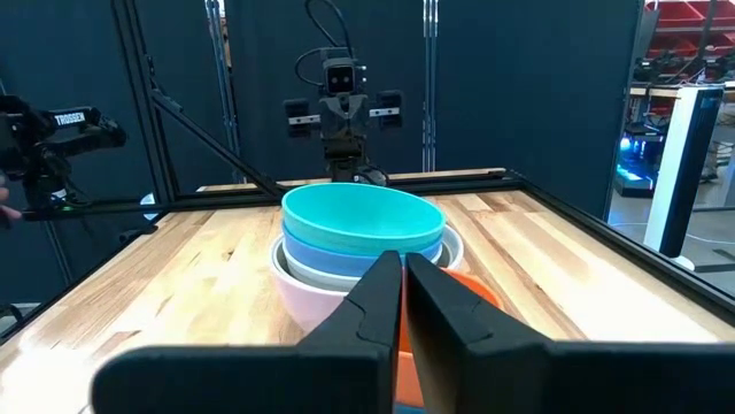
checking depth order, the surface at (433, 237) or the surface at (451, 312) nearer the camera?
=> the surface at (451, 312)
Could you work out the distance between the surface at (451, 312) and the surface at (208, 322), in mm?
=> ~397 mm
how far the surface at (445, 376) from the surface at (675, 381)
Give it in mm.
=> ~41 mm
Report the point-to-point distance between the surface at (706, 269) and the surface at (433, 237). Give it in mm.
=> ~2499 mm
